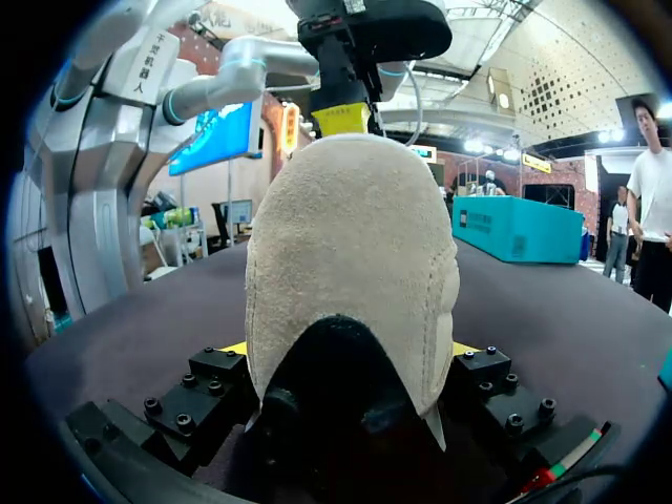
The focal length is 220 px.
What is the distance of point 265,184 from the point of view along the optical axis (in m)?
4.646

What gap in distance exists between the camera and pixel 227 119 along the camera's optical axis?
1.134 m

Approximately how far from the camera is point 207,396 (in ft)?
0.168

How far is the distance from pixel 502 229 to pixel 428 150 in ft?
21.427

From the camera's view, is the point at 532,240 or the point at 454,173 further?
the point at 454,173

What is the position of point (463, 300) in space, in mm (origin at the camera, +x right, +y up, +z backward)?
(132, -50, -233)

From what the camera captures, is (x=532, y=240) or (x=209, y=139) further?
(x=209, y=139)

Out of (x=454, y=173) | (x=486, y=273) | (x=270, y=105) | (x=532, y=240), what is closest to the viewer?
(x=486, y=273)

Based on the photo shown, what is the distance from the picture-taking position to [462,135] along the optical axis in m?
5.237

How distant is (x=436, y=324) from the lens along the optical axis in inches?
2.28

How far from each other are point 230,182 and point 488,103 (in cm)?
628.6

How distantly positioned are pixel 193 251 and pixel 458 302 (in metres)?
2.779

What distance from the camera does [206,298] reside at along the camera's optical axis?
22.1 centimetres

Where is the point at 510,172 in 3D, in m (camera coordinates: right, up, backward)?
(4.425, 2.371, -4.606)

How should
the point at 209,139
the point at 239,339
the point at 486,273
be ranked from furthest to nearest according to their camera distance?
the point at 209,139, the point at 486,273, the point at 239,339

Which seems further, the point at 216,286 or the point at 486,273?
the point at 486,273

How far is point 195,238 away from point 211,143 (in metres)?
1.302

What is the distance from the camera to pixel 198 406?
0.044 m

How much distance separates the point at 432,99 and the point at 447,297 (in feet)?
21.065

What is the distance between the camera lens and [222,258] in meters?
0.396

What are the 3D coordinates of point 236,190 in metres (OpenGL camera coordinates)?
(-2.135, 1.273, -3.627)

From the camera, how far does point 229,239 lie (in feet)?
5.591

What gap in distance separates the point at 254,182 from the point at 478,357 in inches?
193.01
